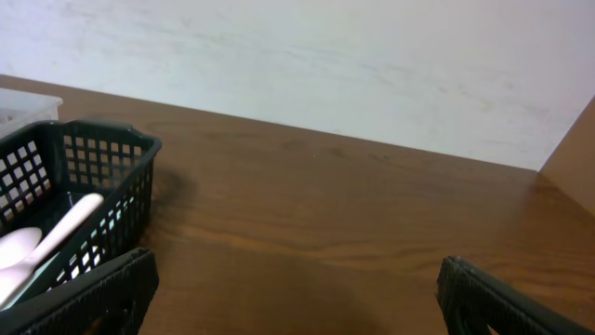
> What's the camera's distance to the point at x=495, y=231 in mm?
423 mm.
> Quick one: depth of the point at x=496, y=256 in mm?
377 mm.
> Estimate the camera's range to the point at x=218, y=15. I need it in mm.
511 mm.
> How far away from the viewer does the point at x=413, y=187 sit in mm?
487 mm.
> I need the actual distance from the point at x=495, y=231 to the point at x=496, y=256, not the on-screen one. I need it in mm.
60 mm.
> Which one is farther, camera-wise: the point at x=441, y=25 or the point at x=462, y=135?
The point at x=462, y=135.
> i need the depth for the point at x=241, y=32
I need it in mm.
522 mm.
